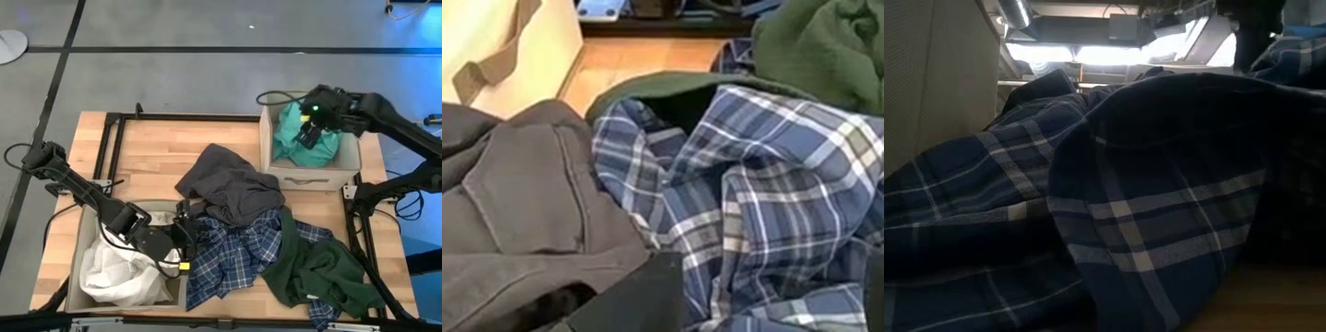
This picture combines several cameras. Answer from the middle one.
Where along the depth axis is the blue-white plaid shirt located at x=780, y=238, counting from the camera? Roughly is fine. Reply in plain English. The blue-white plaid shirt located at x=780, y=238 is at a depth of 27 centimetres.
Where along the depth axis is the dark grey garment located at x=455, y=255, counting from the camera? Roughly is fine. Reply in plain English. The dark grey garment located at x=455, y=255 is at a depth of 26 centimetres.
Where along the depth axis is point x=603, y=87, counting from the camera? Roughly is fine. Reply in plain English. Point x=603, y=87 is at a depth of 58 centimetres.
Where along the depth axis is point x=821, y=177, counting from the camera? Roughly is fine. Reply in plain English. Point x=821, y=177 is at a depth of 28 centimetres.
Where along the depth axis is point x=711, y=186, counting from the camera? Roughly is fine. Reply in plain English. Point x=711, y=186 is at a depth of 30 centimetres.
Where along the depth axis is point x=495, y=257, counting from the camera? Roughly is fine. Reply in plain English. Point x=495, y=257 is at a depth of 26 centimetres.
